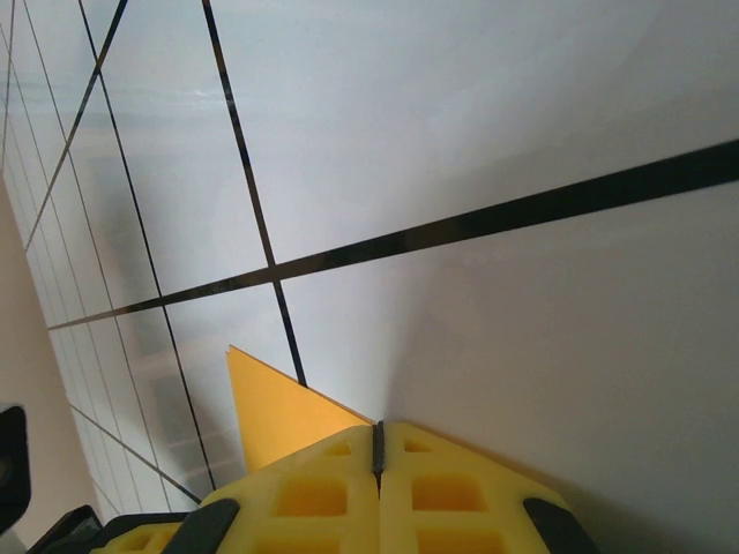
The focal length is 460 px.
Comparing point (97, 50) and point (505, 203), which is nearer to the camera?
point (505, 203)

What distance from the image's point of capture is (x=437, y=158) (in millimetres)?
71

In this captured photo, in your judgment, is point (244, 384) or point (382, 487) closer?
point (382, 487)

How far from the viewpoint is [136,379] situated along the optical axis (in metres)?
0.263

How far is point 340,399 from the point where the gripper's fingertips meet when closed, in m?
0.018

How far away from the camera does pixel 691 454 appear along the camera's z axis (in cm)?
5.4

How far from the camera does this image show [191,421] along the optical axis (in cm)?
20.2

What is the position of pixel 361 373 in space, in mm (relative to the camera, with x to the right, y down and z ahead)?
(-2, 20, 99)

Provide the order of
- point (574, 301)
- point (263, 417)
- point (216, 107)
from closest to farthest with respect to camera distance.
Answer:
point (574, 301), point (216, 107), point (263, 417)

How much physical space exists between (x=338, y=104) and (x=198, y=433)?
0.545 ft

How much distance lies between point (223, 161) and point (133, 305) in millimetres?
140

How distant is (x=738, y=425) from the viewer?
50 mm

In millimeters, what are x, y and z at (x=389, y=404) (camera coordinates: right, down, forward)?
(4, 25, 94)

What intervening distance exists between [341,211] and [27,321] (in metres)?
0.663

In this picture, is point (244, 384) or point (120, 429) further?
point (120, 429)

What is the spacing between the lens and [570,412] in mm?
64

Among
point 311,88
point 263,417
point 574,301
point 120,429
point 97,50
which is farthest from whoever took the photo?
point 120,429

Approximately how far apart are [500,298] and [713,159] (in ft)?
0.102

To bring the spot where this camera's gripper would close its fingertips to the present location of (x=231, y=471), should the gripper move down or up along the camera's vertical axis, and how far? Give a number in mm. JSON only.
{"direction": "down", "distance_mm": 40}

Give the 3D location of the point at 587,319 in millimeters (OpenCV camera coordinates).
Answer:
(29, 5, 59)

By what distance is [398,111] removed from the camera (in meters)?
0.075

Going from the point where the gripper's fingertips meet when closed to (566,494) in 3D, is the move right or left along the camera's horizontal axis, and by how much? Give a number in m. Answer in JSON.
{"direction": "right", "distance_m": 0.027}

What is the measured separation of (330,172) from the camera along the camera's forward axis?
0.091 metres

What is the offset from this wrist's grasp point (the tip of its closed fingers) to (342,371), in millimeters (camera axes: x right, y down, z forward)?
(-8, -14, 11)

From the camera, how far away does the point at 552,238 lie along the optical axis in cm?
6.0

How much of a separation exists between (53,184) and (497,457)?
1.188 feet

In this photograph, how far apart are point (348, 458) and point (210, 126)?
0.314ft
